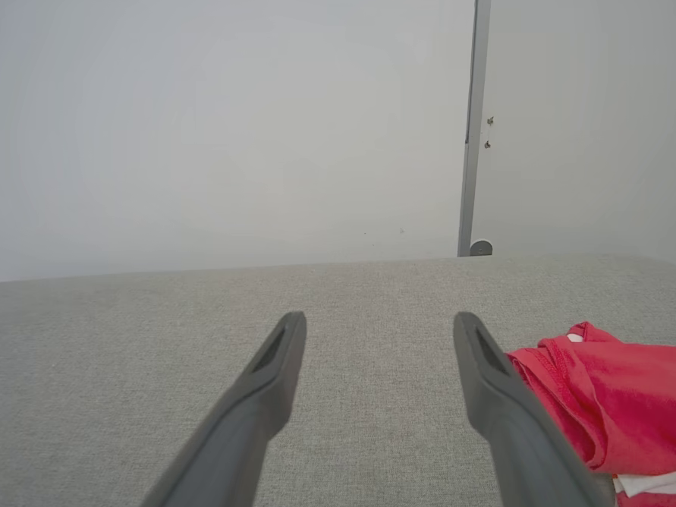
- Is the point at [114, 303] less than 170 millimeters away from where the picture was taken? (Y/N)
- N
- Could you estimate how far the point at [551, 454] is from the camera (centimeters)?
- 6.1 centimeters
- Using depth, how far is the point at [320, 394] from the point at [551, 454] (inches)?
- 9.3 inches
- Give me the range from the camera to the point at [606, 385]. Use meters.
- 0.211 meters
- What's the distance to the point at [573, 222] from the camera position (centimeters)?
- 65.2 centimeters
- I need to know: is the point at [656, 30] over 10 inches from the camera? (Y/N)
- Y
